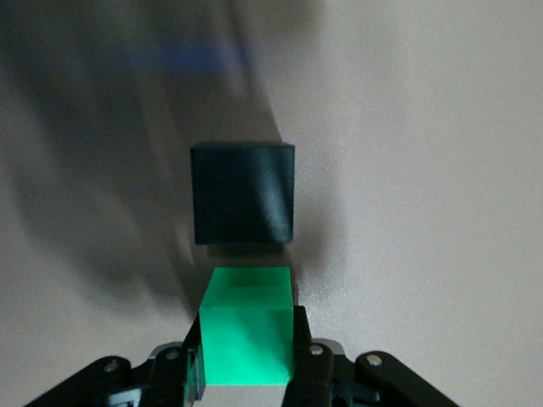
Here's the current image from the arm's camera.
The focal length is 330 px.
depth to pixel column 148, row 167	14.3 cm
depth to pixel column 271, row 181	11.7 cm
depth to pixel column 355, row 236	15.9 cm
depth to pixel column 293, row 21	13.6 cm
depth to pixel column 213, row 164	11.4 cm
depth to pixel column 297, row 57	13.9 cm
